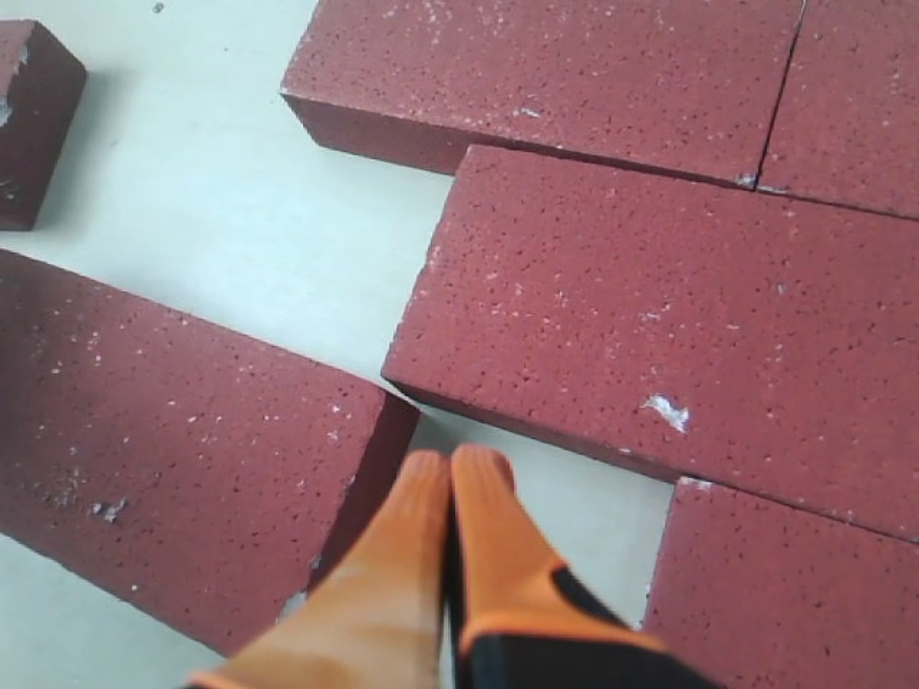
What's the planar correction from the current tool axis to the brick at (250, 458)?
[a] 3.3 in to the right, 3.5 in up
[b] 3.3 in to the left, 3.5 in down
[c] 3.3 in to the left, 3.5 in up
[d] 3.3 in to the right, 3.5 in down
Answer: b
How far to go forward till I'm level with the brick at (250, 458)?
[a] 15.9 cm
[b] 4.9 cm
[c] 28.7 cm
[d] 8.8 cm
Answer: a
